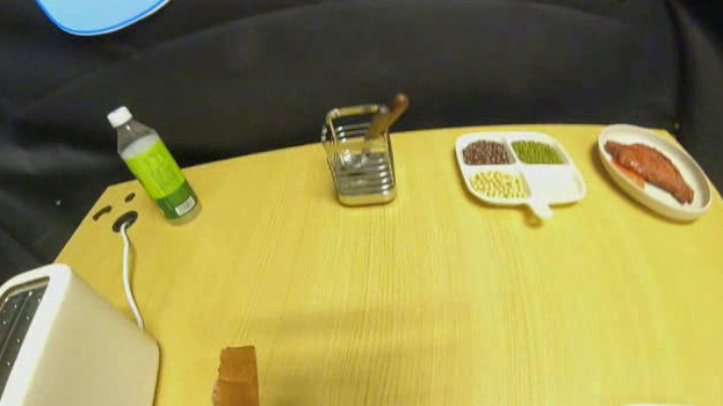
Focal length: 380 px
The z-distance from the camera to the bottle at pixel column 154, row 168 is 47cm.
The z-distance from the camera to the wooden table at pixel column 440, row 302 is 35cm.
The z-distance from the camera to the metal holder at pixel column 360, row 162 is 45cm.
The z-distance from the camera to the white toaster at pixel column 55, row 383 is 16cm.
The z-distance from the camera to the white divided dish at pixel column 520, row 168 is 47cm.
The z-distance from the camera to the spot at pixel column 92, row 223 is 61cm.
